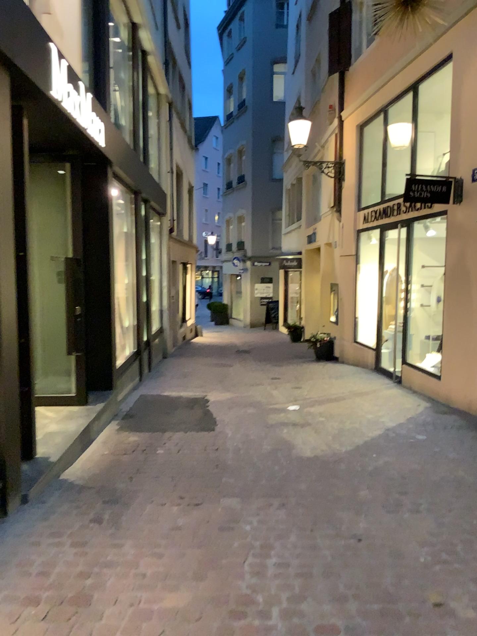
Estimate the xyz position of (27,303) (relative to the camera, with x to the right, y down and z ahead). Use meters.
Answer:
(-1.32, -0.05, 3.34)

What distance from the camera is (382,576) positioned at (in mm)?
2588

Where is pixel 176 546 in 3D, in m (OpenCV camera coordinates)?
(-0.33, 1.27, 2.85)

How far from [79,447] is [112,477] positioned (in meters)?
0.71

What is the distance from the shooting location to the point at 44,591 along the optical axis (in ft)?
7.90

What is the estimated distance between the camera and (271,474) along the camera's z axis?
4.11 meters

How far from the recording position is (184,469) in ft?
13.8

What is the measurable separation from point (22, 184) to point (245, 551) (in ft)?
8.22

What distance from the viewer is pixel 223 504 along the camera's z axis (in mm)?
3475

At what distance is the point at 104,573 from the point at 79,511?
0.81 meters

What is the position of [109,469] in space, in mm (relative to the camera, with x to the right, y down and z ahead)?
(-1002, 1240, 4145)

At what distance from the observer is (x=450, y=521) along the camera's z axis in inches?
125

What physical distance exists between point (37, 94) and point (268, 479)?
3179mm

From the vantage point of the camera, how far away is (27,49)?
3230 mm

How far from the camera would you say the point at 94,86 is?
4805 millimetres

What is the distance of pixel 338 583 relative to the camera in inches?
98.7
